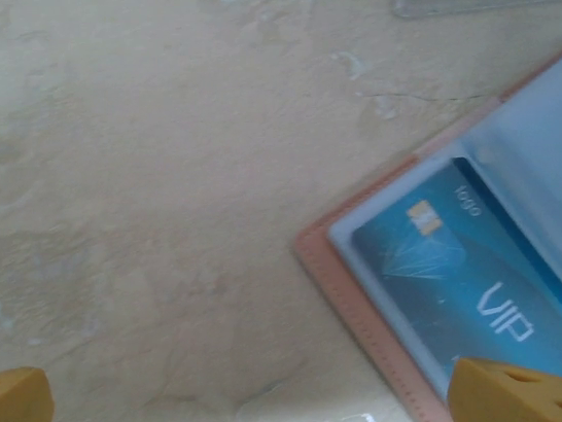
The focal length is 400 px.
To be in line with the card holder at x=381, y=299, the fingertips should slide 4.9 cm to the right.
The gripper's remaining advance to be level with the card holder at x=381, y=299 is 5.1 cm.
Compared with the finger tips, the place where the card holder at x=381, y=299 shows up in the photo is higher.
